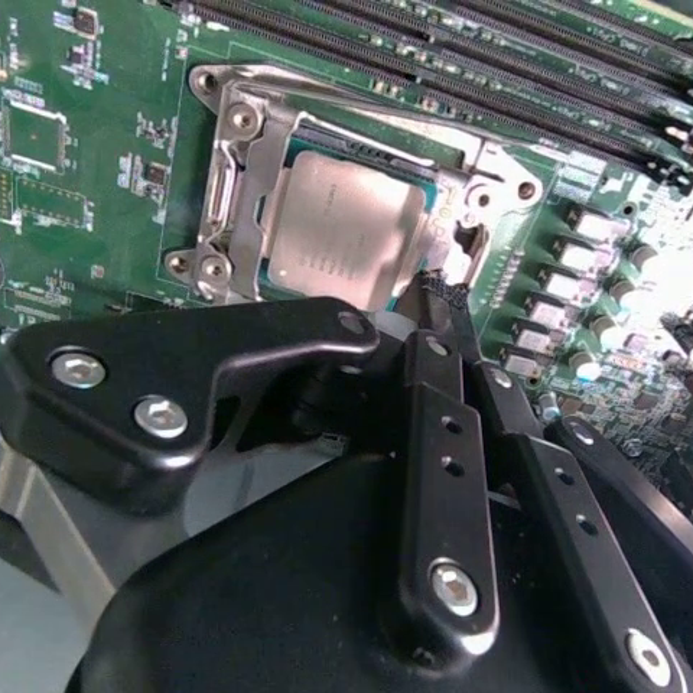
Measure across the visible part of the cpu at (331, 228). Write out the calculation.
Actual size: about 4.2 cm
Endpoints: (276, 214), (417, 252)
Apparent size = sqrt((417 - 276)^2 + (252 - 214)^2) = 146 px
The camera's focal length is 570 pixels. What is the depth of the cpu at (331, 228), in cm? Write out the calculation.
Depth = focal length * actual size / apparent size = 570 * 4.2 / 146 = 16.4 cm
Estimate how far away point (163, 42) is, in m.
0.15
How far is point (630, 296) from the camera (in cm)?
17.7
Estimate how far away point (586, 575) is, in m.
0.07
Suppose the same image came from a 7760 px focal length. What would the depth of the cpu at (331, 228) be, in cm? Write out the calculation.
Depth = focal length * actual size / apparent size = 7760 * 4.2 / 146 = 223.2 cm
